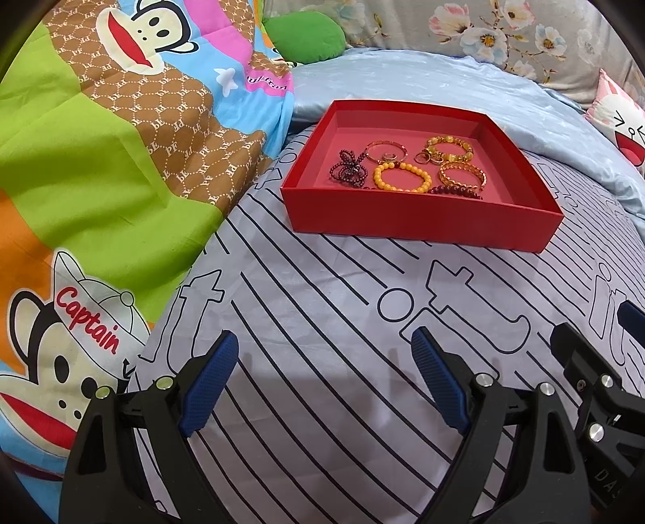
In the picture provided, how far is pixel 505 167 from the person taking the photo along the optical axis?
0.228m

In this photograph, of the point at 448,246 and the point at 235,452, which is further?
the point at 448,246

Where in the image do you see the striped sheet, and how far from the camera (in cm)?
(323, 290), 18.0 cm

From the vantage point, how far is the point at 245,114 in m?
0.334

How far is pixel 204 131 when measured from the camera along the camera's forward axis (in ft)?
0.897

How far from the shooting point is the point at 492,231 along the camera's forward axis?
16.5 cm

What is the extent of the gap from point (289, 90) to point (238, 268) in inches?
14.08

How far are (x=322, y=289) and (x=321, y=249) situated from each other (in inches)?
1.50

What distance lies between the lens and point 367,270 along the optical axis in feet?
0.608

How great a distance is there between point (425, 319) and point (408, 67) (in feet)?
2.432

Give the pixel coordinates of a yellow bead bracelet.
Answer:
[401,177]

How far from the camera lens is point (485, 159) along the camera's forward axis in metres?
0.265

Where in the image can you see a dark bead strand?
(353, 165)

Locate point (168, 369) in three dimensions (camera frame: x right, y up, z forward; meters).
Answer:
(-0.118, -0.082, 0.151)

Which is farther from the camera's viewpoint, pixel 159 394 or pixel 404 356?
pixel 404 356

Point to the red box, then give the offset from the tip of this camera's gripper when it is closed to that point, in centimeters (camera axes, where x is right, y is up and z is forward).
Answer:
(419,220), offset (7.4, 6.7, 4.5)

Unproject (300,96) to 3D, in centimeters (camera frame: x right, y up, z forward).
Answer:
(-3.8, 29.8, 37.4)

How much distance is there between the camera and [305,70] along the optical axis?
567 millimetres

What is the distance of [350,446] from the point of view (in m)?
0.114

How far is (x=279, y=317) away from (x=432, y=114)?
34.6cm

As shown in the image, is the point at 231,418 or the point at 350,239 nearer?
the point at 231,418
